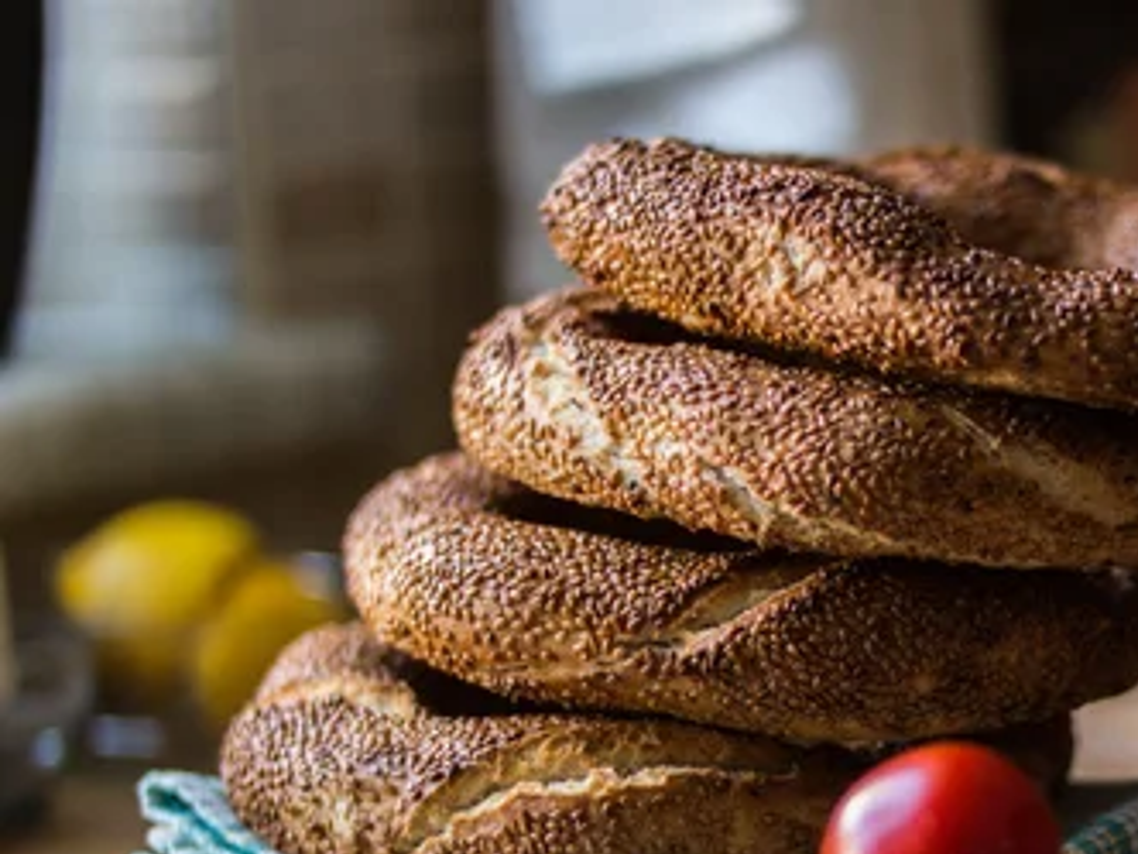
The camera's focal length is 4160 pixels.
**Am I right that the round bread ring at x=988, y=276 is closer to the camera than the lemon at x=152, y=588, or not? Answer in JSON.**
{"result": true}

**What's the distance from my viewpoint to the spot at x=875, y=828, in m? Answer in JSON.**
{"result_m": 0.654}

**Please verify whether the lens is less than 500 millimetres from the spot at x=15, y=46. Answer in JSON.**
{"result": false}

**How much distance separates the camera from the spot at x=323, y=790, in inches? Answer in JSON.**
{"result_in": 29.1}

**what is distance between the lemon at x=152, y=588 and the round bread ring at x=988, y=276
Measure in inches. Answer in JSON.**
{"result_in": 15.2}

